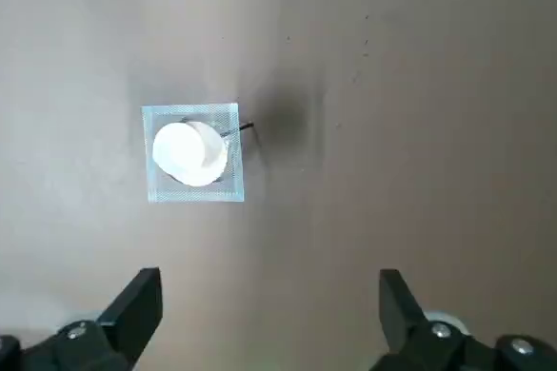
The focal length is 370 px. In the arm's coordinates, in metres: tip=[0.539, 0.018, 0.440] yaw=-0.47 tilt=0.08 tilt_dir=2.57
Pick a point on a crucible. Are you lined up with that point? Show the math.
Crucible: pixel (190, 153)
Going straight down, the gripper lands at: (310, 148)
Error right in the image: about -0.141 m
Error up in the image: about 0.013 m
Image right, in the arm's axes = (cos(yaw), sin(yaw)) = (cos(-0.47), sin(-0.47)) = (0.892, -0.453)
Image up, in the arm's axes = (-sin(yaw), cos(yaw)) = (0.453, 0.892)
Move = error right * image right + error up * image up = -0.141 * (0.892, -0.453) + 0.013 * (0.453, 0.892) = (-0.120, 0.075) m
New position = tip + move = (0.539, 0.018) + (-0.120, 0.075) = (0.419, 0.093) m
Distance to move = sqrt((-0.120)^2 + 0.075^2) = 0.142 m
Lined up (within 0.02 m)? 0.142 >= 0.02, so no
